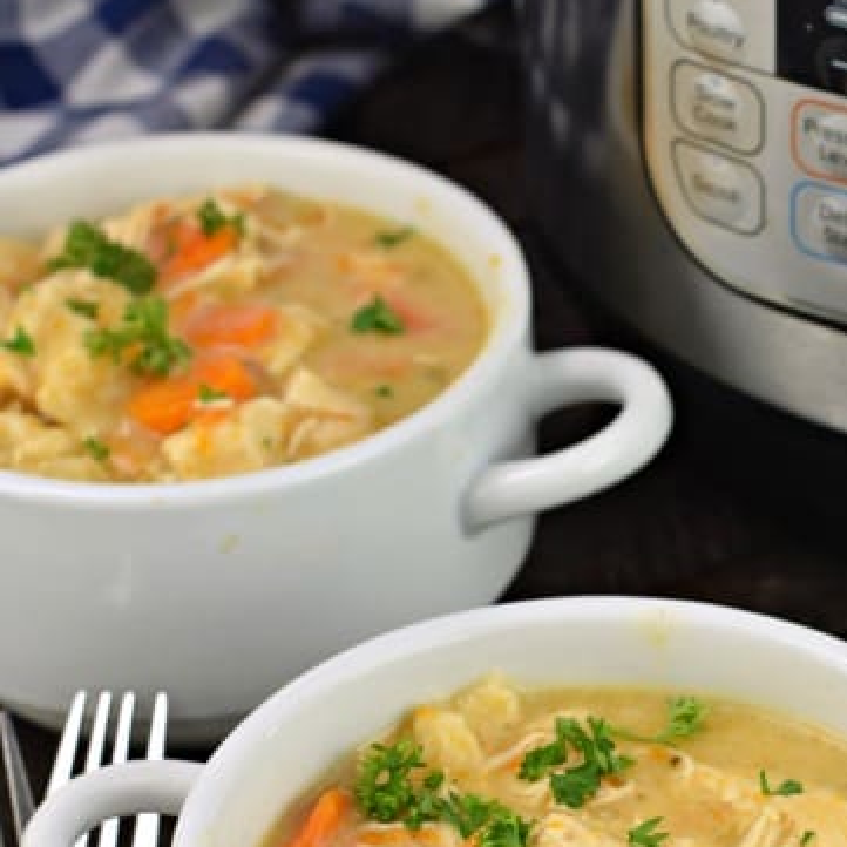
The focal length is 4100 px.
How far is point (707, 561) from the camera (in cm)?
75.9
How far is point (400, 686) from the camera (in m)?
0.65
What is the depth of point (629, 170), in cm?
72.5
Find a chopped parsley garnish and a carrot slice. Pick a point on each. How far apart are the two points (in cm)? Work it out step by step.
Chopped parsley garnish: pixel (583, 770), depth: about 63.6 cm
Carrot slice: pixel (188, 392), depth: about 72.9 cm
Gap across the image: about 9.4 cm
Depth gap = 72.9 - 63.6 = 9.3 cm
Total distance = sqrt(gap across the image^2 + depth gap^2) = sqrt(9.4^2 + 9.3^2) = 13.2 cm
